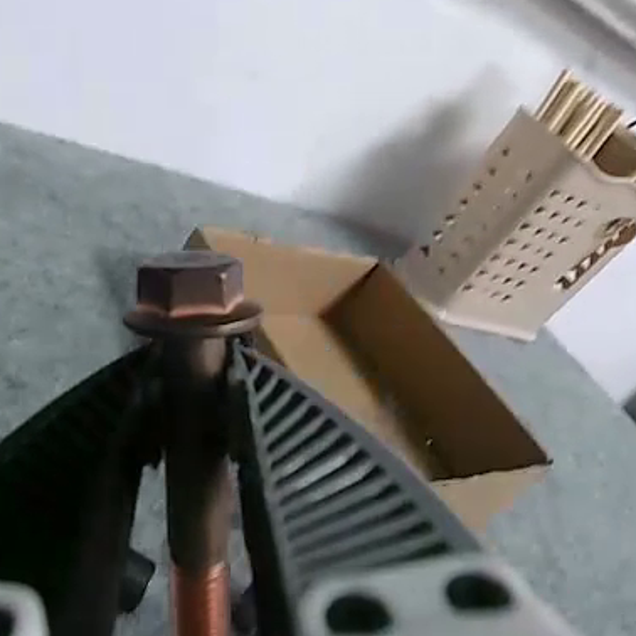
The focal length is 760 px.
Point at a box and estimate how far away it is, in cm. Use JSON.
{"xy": [342, 323], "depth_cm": 48.8}
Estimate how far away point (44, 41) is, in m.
0.45
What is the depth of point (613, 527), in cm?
46.7
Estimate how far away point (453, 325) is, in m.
0.59
